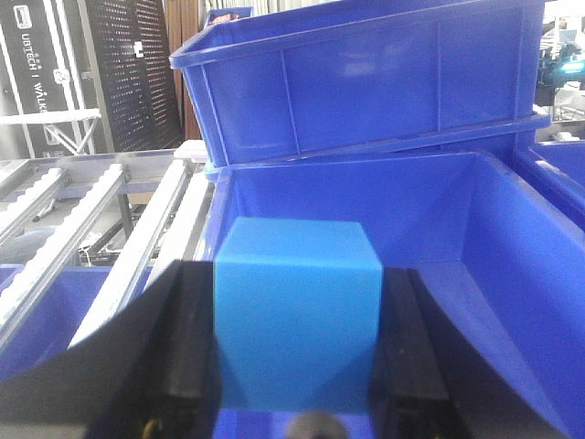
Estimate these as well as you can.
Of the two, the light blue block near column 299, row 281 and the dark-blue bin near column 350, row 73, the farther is the dark-blue bin.
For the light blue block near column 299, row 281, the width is 3.6 centimeters.
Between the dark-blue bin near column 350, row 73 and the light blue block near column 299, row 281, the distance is 50.5 centimeters.
